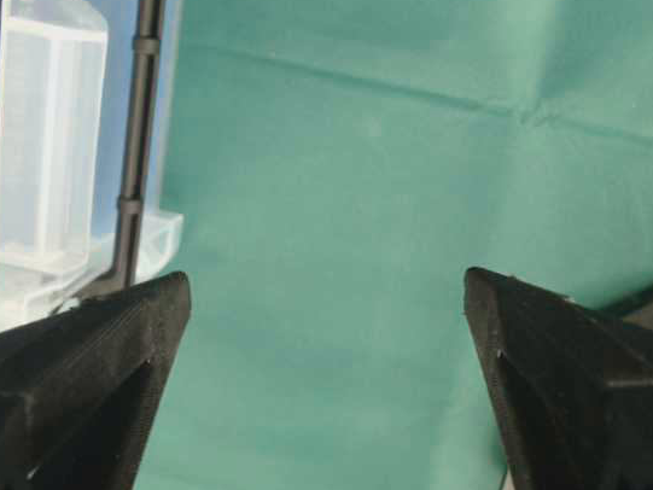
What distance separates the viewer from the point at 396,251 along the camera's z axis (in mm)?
391

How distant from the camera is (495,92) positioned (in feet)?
1.192

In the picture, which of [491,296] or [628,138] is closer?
[491,296]

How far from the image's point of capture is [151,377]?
13.4 centimetres

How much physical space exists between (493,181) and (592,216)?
0.049m

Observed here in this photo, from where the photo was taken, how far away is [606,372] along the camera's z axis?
99mm

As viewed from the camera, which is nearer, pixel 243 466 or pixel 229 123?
pixel 229 123

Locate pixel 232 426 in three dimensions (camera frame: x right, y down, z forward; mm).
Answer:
(-52, 101, 433)

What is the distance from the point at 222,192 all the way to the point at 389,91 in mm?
98

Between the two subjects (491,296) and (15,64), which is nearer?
(491,296)

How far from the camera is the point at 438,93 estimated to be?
14.46 inches

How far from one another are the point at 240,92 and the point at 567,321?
28.8 centimetres

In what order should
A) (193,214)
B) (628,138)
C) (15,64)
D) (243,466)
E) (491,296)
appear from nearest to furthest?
(491,296), (15,64), (628,138), (193,214), (243,466)

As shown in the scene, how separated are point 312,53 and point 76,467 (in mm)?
283

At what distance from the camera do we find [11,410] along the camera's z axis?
8.5cm

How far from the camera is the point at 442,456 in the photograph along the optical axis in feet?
1.371

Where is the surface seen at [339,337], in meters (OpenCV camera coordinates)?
(0.007, 0.048, 0.409)

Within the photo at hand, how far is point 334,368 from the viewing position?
0.414 metres

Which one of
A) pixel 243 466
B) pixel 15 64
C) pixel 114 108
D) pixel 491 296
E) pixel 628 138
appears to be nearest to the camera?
pixel 491 296

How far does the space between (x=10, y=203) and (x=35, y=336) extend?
0.137 meters

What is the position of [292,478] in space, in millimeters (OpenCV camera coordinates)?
(-19, 131, 436)

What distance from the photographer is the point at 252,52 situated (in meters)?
0.376

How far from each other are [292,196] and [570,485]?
28.7cm
